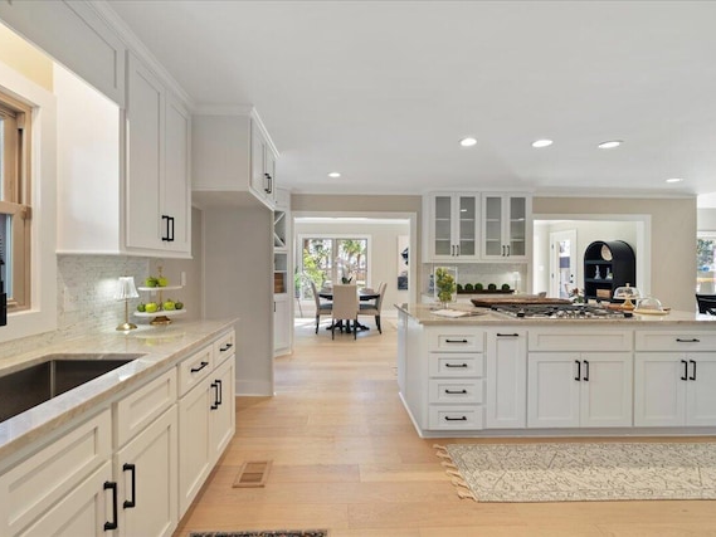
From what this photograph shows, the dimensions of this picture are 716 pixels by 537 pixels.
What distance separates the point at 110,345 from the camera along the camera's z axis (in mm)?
1751

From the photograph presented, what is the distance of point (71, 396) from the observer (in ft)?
3.64

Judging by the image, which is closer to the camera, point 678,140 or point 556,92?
point 556,92

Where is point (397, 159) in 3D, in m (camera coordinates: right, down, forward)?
(0.40, -1.14, 3.91)

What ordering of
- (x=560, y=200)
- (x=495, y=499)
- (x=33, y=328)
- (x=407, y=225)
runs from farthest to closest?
(x=407, y=225)
(x=560, y=200)
(x=495, y=499)
(x=33, y=328)

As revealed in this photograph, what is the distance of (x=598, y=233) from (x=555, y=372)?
19.6ft

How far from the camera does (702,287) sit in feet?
24.8

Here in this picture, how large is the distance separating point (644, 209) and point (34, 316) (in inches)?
282

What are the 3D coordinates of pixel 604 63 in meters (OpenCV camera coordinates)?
(1.34, -1.12, 2.09)

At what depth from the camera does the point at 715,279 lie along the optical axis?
7591mm

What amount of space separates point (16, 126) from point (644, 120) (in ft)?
13.0

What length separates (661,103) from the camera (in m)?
2.60

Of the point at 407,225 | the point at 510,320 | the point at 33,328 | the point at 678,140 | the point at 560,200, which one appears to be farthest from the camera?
the point at 407,225

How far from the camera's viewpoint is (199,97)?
2.42 m

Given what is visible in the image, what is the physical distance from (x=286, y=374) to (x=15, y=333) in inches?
119

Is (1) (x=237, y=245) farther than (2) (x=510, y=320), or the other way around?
(1) (x=237, y=245)

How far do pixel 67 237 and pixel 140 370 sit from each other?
934mm

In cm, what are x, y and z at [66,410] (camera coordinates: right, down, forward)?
(-81, 39, 101)

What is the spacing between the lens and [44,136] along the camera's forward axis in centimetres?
174

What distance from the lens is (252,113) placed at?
2621 mm

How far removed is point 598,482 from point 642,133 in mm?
2728

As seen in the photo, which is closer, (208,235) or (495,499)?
(495,499)

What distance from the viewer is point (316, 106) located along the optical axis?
2606 millimetres
